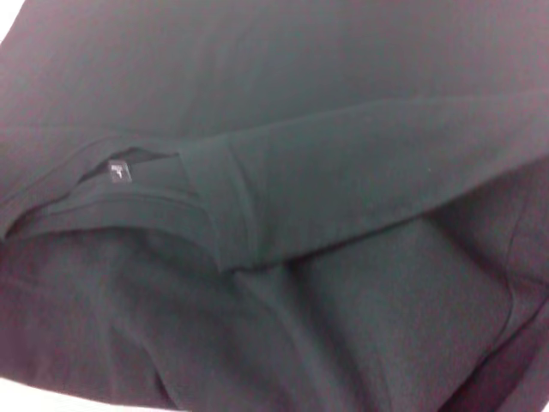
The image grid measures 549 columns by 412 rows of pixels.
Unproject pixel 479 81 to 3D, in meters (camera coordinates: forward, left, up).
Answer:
(0.297, -0.113, 0.071)

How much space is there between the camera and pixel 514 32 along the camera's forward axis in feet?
0.993

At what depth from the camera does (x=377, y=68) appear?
1.064 ft

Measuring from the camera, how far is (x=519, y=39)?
299mm

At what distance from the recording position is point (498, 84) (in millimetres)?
291

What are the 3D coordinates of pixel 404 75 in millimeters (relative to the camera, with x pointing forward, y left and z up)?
(315, -75, 79)

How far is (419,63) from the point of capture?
31.6 cm

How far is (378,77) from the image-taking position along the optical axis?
12.64 inches

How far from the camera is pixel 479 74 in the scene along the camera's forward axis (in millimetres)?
298

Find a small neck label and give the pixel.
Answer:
(118, 170)

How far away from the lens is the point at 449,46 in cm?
31.3
